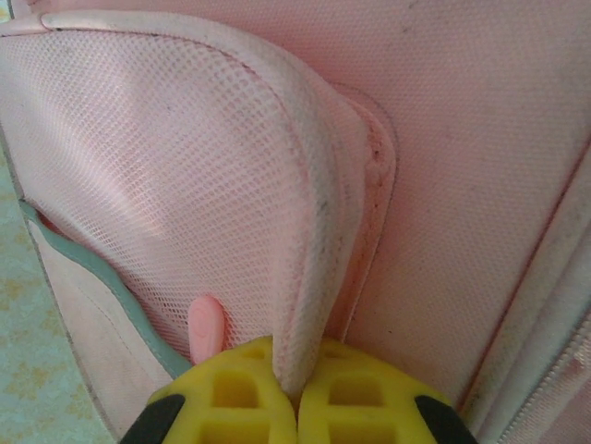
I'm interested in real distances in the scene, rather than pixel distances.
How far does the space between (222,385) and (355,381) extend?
1.03 inches

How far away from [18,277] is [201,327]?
0.615 metres

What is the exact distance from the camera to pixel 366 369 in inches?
2.84

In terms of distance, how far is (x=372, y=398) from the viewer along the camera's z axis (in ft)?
0.232

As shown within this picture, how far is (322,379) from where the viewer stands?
6.9cm

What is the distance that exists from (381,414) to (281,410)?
0.017m

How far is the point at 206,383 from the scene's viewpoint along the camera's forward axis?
6.7cm

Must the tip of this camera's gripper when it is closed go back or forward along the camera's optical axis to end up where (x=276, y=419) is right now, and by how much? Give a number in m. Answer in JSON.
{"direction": "back", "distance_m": 0.036}

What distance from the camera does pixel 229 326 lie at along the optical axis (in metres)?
0.097

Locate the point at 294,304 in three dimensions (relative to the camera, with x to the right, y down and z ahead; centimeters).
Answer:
(-0.1, 1.6, 6.8)

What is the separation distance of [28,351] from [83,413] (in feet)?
0.443

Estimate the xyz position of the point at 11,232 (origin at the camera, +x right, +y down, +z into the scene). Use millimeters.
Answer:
(-453, 22, 563)

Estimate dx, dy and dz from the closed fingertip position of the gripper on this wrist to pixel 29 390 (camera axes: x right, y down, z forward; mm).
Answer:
(-408, 224, 447)

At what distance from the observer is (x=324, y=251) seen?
2.57 inches

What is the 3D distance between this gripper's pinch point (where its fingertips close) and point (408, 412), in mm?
39

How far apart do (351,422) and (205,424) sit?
0.077ft

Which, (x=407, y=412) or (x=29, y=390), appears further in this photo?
(x=29, y=390)

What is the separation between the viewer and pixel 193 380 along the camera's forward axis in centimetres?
6.8

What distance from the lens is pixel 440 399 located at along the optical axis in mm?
63

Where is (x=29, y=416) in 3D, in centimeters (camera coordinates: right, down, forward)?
(-40.3, 29.5, 53.5)

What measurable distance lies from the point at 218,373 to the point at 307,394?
18 mm

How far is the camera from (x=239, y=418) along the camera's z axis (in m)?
0.058

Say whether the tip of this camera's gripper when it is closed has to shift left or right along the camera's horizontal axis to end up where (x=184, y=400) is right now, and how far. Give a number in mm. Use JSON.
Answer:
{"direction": "left", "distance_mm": 20}

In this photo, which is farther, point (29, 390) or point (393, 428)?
point (29, 390)
